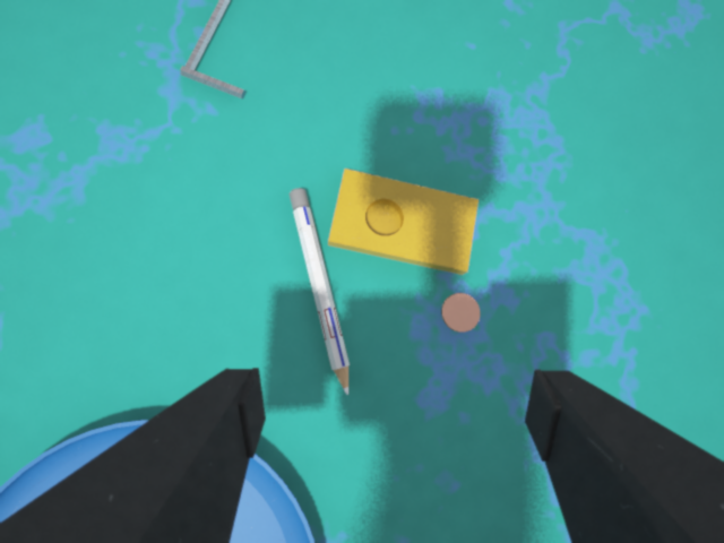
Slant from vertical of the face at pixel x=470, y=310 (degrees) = 90°
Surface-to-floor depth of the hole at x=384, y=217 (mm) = 7 mm
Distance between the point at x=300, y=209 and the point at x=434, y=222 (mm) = 63 mm
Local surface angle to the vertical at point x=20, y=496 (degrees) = 64°
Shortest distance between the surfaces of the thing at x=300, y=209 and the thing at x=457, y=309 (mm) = 48 mm
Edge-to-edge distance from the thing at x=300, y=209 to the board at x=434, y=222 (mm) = 4 mm
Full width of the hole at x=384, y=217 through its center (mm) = 18 mm
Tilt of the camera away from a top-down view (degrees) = 12°
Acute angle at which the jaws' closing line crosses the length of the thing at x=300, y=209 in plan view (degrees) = 75°
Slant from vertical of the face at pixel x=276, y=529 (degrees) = 88°
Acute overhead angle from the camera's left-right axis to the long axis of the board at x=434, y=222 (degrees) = 11°
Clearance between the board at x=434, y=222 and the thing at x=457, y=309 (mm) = 9 mm
